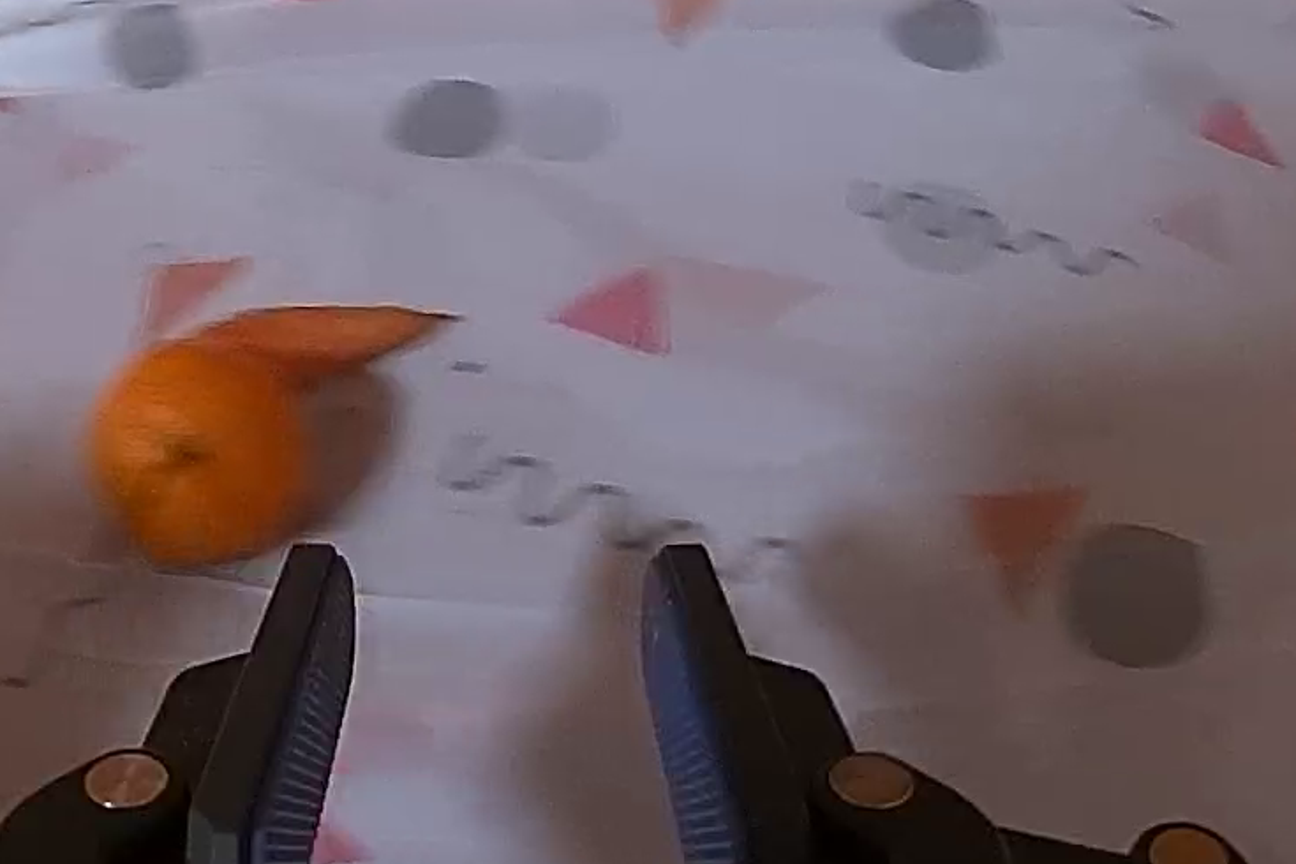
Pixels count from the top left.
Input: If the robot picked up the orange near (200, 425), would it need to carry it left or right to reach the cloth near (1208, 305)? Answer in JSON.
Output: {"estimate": "right"}
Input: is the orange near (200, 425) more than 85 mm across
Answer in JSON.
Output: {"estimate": false}
